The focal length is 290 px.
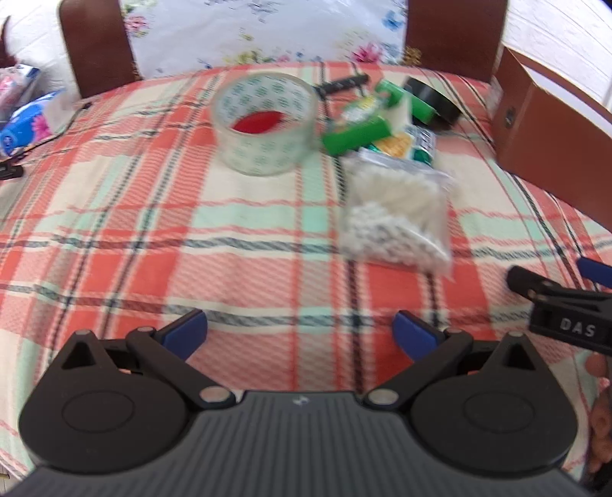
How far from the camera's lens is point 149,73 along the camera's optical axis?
0.404 meters

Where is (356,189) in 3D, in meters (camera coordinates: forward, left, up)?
(0.171, -0.037, 0.035)

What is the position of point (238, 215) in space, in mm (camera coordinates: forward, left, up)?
(190, 39, 21)

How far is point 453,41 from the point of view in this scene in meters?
0.343

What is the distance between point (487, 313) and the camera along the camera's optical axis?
0.470 feet

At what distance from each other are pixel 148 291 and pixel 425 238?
165 mm

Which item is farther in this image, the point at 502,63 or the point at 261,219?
the point at 502,63

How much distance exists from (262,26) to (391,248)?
0.418 m

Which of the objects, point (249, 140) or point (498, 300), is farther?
point (249, 140)

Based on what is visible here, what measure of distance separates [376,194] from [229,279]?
0.100 m

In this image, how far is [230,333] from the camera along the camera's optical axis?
140 mm

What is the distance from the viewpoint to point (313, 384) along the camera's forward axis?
125 millimetres

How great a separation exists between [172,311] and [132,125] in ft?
0.834

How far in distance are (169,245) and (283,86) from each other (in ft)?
0.546

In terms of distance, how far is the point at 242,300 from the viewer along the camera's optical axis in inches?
5.97

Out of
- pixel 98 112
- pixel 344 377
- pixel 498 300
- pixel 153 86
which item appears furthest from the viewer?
pixel 153 86

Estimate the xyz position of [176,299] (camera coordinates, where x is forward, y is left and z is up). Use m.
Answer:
(0.152, 0.068, -0.030)

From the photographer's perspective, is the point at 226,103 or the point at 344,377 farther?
the point at 226,103

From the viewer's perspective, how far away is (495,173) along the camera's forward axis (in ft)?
0.745

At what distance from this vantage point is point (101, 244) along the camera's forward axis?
175mm

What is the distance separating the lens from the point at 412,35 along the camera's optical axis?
0.352 meters

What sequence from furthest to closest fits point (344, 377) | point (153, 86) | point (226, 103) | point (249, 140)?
point (153, 86), point (226, 103), point (249, 140), point (344, 377)

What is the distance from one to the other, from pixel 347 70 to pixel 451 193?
0.259 m
